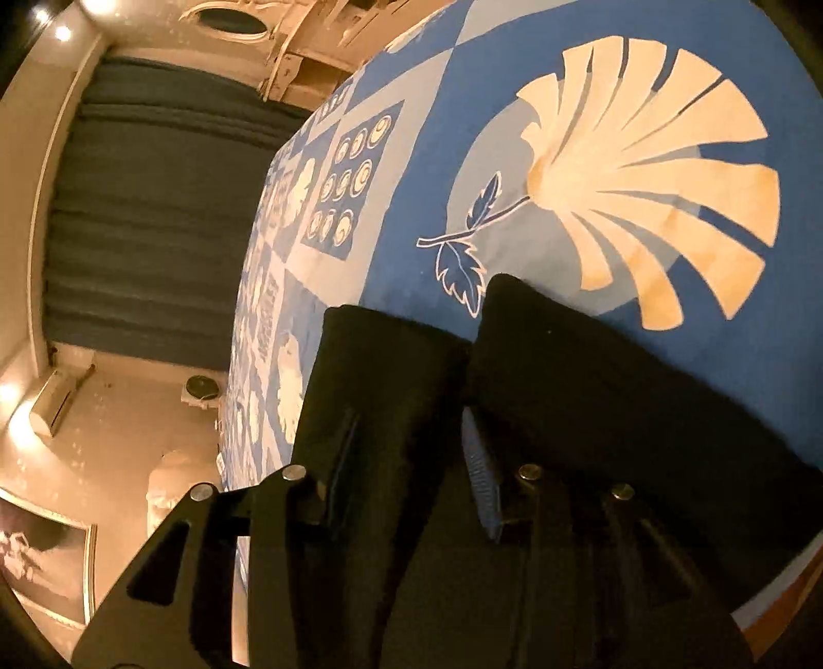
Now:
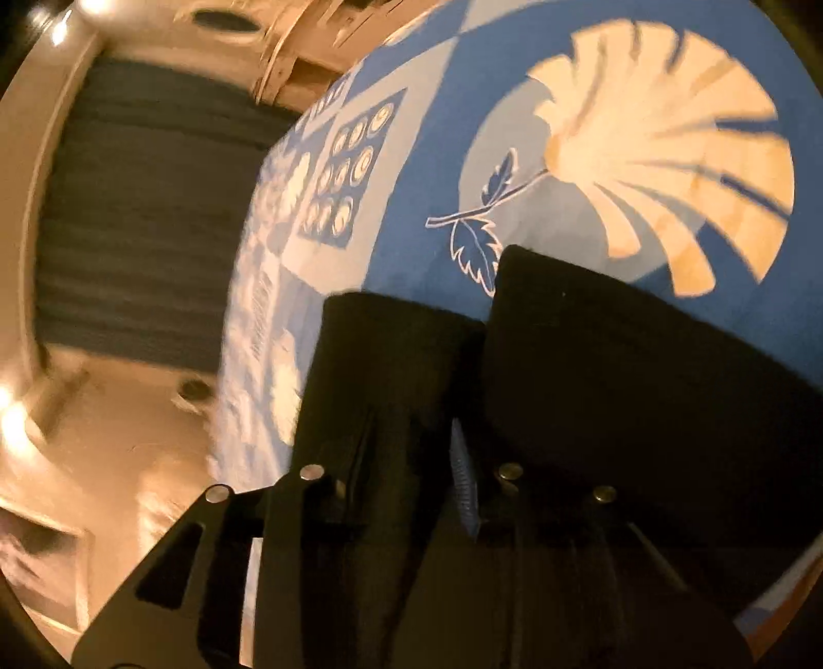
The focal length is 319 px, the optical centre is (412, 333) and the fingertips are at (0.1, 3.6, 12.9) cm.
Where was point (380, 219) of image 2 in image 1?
[377, 234]
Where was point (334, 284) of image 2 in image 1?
[334, 294]
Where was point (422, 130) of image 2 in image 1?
[417, 146]
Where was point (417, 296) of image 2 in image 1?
[408, 312]
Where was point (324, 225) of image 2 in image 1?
[326, 234]
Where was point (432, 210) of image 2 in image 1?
[423, 230]
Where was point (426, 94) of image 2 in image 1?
[422, 109]
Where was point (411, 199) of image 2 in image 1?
[405, 217]
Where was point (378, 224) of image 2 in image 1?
[375, 238]
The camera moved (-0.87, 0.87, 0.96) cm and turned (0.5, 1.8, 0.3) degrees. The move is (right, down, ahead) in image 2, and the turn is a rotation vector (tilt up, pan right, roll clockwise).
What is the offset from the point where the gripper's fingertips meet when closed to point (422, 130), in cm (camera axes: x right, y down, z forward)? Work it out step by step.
Match in image 1: (417, 146)
Lens distortion: too large to triangulate
Estimated depth: about 15.8 cm
Right of the camera: about 0.6 cm
Down from the camera: about -11.8 cm
From the fingertips = (right, down, depth) - fingertips = (0.6, -11.8, 15.8) - (0.1, 3.6, 12.9) = (0.5, -15.4, 2.9) cm
Is that point where the fingertips would close? no
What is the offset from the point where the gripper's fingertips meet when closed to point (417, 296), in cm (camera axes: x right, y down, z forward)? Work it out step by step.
Match in image 1: (408, 312)
Lens distortion: small
With the camera's turn undone = (408, 312) rotated by (-0.5, -1.8, -0.3) degrees = (398, 315)
Shift in x = 398 - 417 = -19 px
Pixels from centre = 398 - 412 = -14 px
Depth = (focal length * move right - pixels from centre * move ahead) / shift = (319 * (-0.87) - (-14) * 0.96) / (-19) = (-277.53 - (-13.44)) / (-19) = -264.09 / (-19) = 13.9 cm
Right of the camera = (x - centre x) * depth / focal length = (417 - 412) * 13.9 / 319 = 0.2 cm
Down from the camera = (y - centre y) * depth / focal length = (296 - 333) * 13.9 / 319 = -1.6 cm
From the fingertips = (right, down, depth) - fingertips = (0.2, -1.6, 13.9) - (0.1, 3.6, 12.9) = (0.1, -5.2, 1.0) cm
Is that point where the fingertips would close? no
